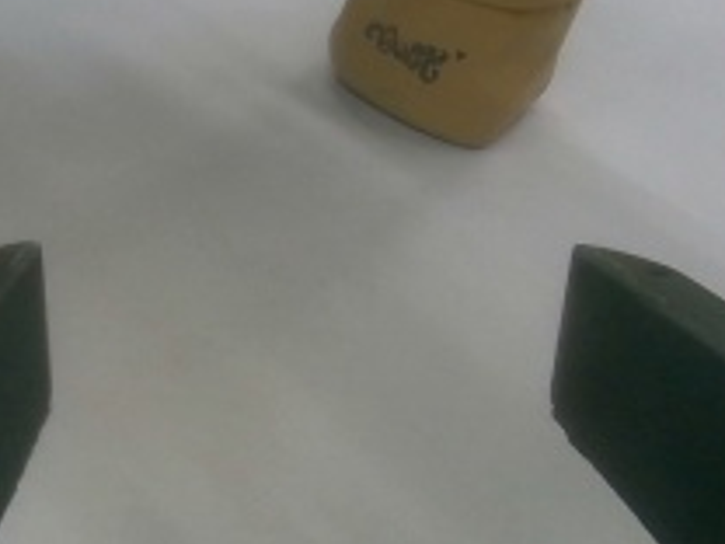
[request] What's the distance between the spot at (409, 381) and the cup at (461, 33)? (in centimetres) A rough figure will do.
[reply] roughly 12 centimetres
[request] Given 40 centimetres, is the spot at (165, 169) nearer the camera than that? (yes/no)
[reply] yes
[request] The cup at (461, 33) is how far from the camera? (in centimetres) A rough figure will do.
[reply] roughly 26 centimetres
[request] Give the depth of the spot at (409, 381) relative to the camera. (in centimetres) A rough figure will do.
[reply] roughly 22 centimetres
